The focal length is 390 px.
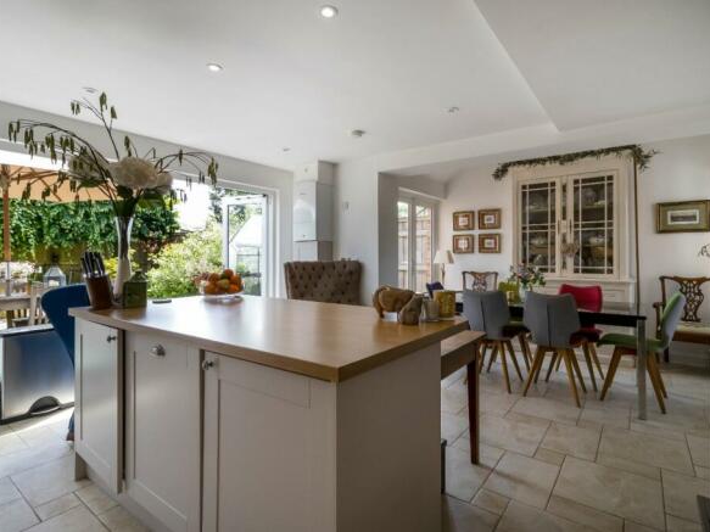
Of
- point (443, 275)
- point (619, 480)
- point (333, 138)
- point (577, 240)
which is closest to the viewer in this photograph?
point (619, 480)

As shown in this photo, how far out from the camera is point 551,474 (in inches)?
81.4

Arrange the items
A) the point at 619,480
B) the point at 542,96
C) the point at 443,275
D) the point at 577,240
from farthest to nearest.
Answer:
1. the point at 443,275
2. the point at 577,240
3. the point at 542,96
4. the point at 619,480

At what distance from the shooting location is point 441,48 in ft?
7.57

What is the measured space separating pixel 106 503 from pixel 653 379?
144 inches

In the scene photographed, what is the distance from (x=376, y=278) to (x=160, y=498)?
143 inches

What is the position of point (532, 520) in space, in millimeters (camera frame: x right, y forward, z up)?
(792, 1717, -1131)

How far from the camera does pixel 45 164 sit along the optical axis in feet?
12.6

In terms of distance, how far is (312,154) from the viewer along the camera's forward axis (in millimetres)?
4780

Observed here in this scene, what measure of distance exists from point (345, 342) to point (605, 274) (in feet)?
15.5

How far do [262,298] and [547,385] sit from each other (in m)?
2.68

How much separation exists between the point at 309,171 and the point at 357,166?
0.62m

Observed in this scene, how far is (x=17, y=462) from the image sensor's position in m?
2.36

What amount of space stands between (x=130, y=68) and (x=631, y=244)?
5.29m

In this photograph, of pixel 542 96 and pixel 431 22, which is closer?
pixel 431 22

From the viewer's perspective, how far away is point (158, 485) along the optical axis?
1561 mm

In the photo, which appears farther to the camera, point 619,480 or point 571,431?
point 571,431

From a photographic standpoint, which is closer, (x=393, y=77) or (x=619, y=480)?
(x=619, y=480)

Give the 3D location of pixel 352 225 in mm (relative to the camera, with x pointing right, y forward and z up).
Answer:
(-24, 5166, 528)

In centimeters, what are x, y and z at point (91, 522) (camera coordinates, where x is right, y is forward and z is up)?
(-116, 179, -114)

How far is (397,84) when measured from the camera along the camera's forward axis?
111 inches

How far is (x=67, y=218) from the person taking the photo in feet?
17.6

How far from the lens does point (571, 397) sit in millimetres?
3200
